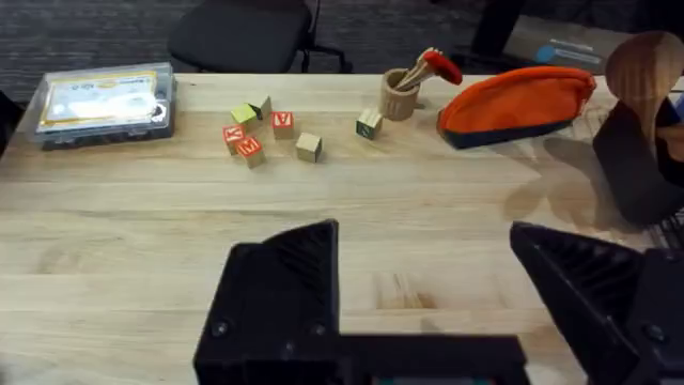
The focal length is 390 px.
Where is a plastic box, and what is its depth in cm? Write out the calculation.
Position in the image: (107, 102)
Edges: (28, 113), (176, 98)
Apparent size = √((176 - 28)² + (113 - 98)²) = 149 px
True size ≈ 23.5 cm
Depth = focal length × true size / apparent size = 390 × 23.5 / 149 = 61.5 cm
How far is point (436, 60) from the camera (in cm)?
53.2
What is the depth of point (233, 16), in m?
1.446
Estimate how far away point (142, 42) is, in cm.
209.1
